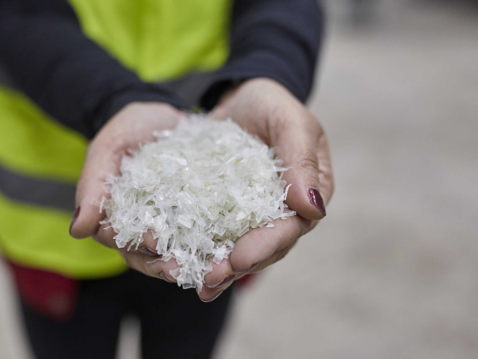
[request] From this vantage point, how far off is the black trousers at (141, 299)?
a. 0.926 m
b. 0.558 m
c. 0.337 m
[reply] a
